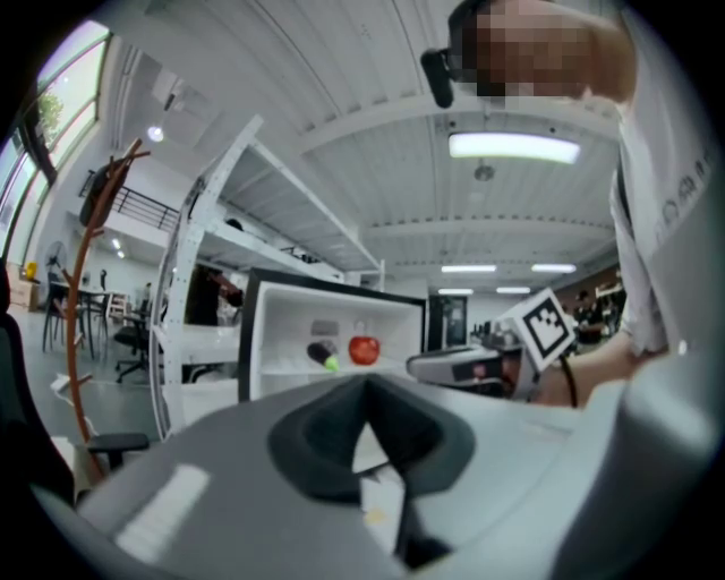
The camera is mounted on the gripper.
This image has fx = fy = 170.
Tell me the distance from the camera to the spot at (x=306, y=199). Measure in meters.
0.890 meters
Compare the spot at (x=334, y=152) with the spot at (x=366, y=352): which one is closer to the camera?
The spot at (x=366, y=352)
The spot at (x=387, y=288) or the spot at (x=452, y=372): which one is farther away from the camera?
The spot at (x=387, y=288)
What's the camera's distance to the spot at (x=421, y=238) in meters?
3.172 meters
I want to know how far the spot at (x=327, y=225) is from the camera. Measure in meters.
1.177 meters
